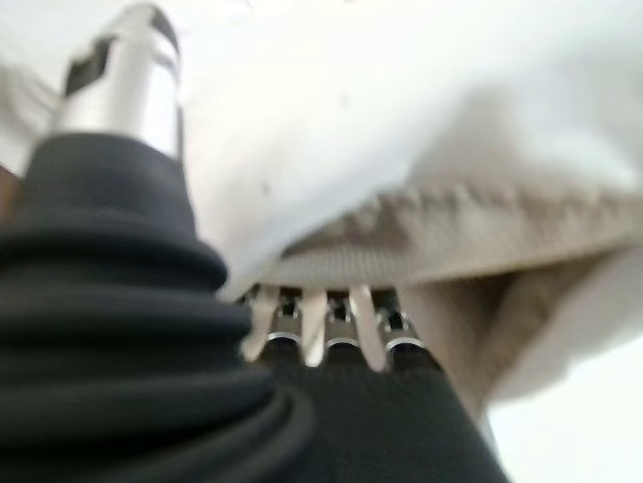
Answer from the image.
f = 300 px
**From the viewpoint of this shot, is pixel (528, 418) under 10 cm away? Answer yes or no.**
No

